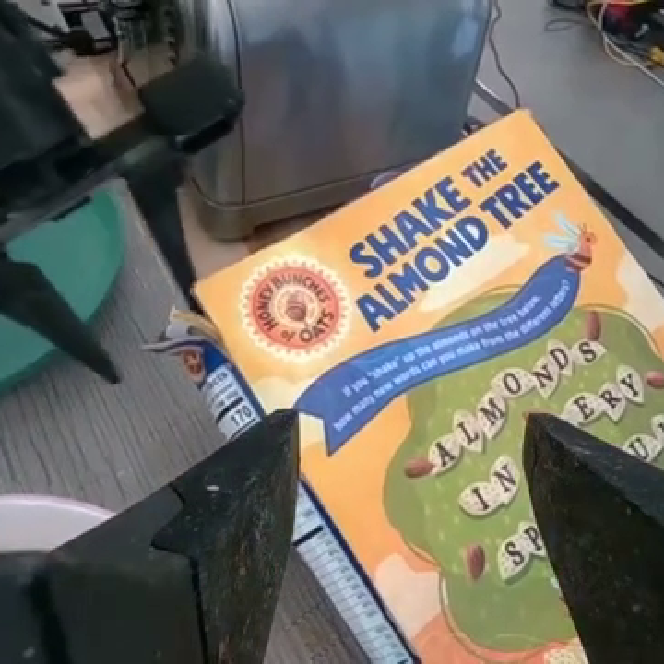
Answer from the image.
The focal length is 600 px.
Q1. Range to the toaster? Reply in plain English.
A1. Looks like 42.1 centimetres.

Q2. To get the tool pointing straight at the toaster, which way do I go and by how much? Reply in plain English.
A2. Just 1.7 centimetres left and 8.5 centimetres up.

